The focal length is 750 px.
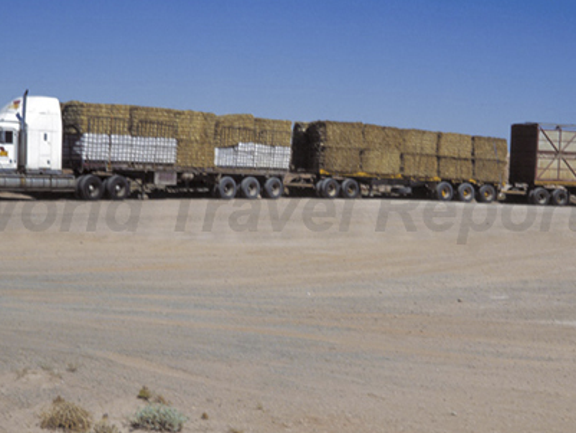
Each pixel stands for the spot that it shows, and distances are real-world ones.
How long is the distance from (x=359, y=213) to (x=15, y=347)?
15.2 metres

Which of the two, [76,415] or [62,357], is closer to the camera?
[76,415]

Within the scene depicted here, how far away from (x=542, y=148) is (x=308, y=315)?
1000 inches

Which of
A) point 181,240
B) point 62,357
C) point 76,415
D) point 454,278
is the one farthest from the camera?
point 181,240

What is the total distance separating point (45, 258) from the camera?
51.6 ft

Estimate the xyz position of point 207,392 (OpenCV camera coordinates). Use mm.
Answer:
(-945, 2061, 8805)

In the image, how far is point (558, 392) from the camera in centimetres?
894

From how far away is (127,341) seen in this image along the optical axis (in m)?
10.4

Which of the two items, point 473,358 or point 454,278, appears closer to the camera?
point 473,358

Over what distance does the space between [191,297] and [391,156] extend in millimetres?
21415

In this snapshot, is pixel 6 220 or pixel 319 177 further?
pixel 319 177

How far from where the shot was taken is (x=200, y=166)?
94.6ft

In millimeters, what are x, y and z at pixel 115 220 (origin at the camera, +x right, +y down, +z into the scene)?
(-4778, 118, 20765)

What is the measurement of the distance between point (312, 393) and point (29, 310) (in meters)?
5.29

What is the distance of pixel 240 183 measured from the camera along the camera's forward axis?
2990 cm

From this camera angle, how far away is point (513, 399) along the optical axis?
8.69 meters

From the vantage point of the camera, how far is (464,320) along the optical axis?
12.1 m

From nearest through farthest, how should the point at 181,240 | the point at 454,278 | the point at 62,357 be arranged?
the point at 62,357
the point at 454,278
the point at 181,240

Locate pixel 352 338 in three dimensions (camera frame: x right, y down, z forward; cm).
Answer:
(95, 179, 1095)

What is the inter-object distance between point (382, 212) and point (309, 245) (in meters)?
7.21

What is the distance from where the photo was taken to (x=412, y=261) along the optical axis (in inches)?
656

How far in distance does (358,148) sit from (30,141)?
13430mm

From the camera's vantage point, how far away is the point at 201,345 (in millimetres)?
10354
